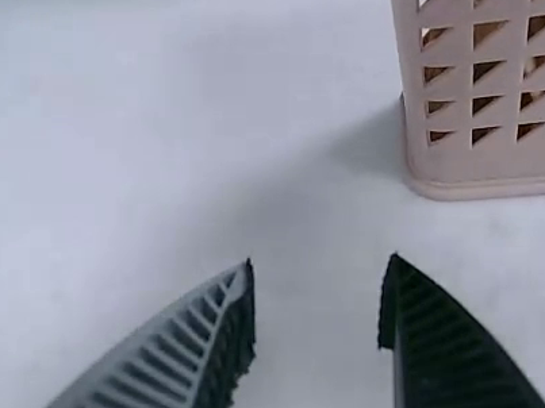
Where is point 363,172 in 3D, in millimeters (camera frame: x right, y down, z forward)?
(38, -13, 254)

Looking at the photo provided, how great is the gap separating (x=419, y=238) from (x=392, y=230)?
0.036 feet

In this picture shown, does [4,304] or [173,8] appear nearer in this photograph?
[4,304]

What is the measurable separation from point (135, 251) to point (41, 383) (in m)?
0.060

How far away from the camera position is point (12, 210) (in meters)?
0.293

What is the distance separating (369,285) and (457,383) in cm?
13.0

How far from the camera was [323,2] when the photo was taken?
330 millimetres

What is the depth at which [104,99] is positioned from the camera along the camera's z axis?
32.7 centimetres

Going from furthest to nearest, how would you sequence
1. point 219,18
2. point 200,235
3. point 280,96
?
1. point 219,18
2. point 280,96
3. point 200,235

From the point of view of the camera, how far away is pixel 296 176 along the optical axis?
10.32 inches

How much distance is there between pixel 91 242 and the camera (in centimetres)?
26.9

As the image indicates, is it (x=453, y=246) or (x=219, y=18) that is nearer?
(x=453, y=246)

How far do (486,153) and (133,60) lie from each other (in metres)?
0.209

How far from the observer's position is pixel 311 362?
213 millimetres

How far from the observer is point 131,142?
0.301m

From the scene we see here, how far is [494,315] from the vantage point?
0.674 feet

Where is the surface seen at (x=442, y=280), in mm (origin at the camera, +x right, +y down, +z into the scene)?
(61, 27, 218)

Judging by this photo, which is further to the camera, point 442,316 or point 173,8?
point 173,8

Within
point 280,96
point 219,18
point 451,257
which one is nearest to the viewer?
point 451,257

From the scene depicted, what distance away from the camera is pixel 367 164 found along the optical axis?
25.6cm

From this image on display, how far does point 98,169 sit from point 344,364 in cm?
15.5

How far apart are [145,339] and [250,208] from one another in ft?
0.515

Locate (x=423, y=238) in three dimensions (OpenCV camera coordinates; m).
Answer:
(0.057, 0.013, 0.229)
